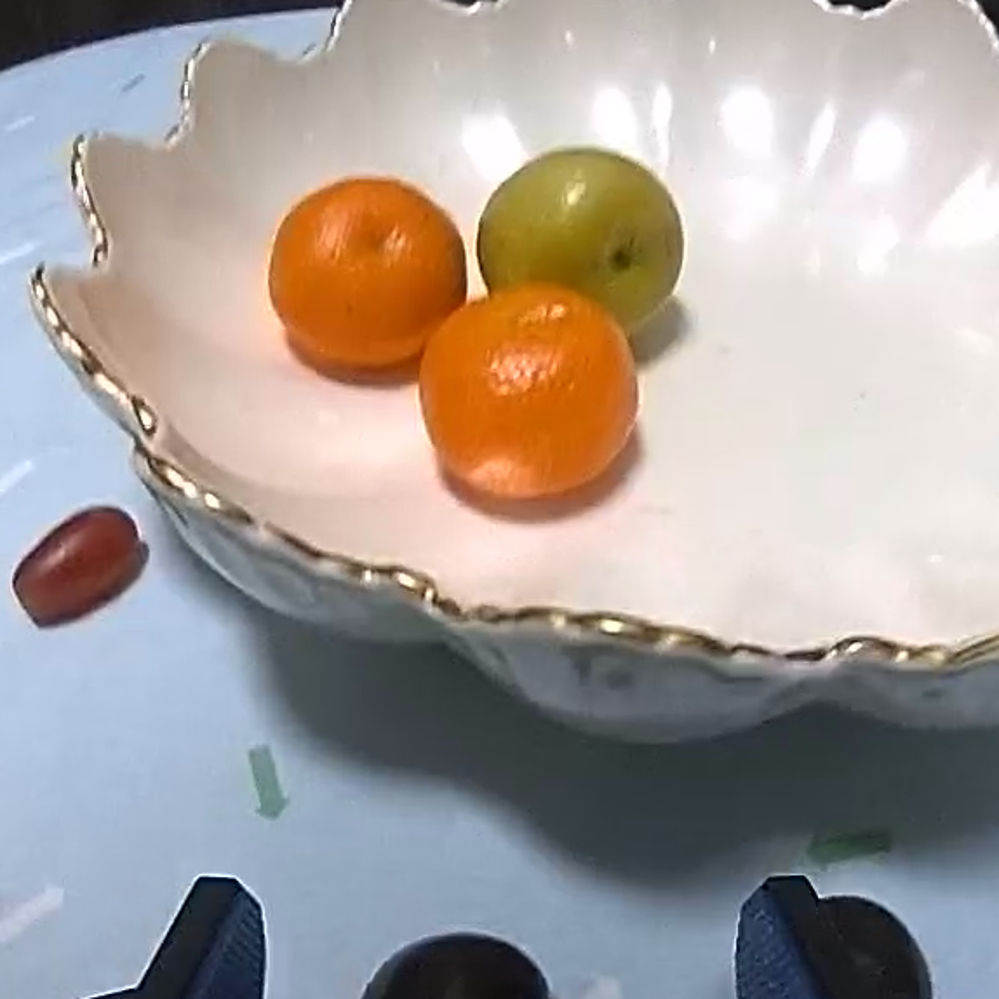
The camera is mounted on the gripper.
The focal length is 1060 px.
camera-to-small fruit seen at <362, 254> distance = 22.7 centimeters
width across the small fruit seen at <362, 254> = 4.5 centimeters
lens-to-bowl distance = 24.0 centimeters
